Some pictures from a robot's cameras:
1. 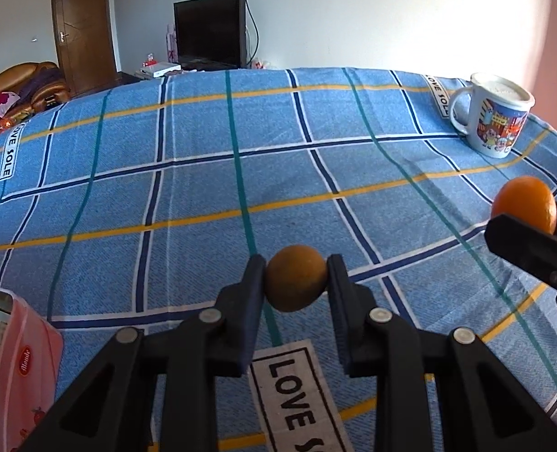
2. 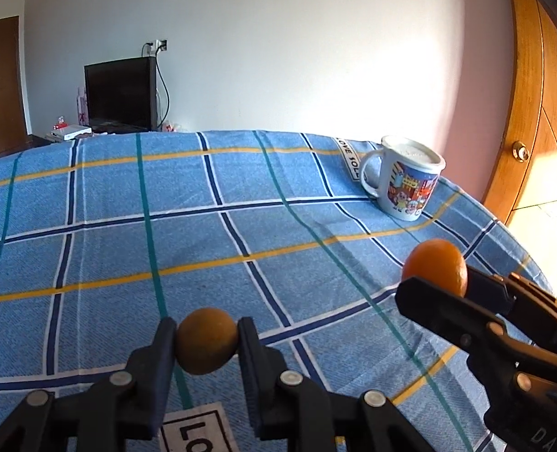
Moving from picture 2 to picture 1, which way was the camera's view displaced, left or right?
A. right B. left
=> B. left
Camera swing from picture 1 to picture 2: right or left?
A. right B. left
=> A. right
